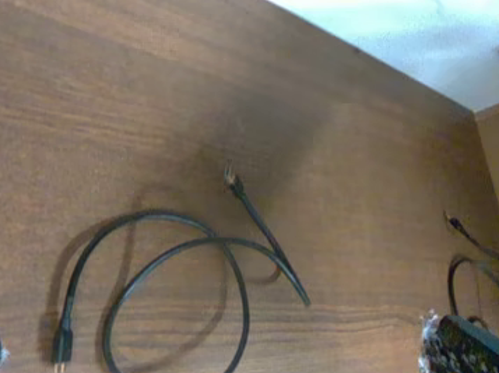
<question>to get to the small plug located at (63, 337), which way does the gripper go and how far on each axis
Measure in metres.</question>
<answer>left by 0.11, down by 0.16 and forward by 0.16</answer>
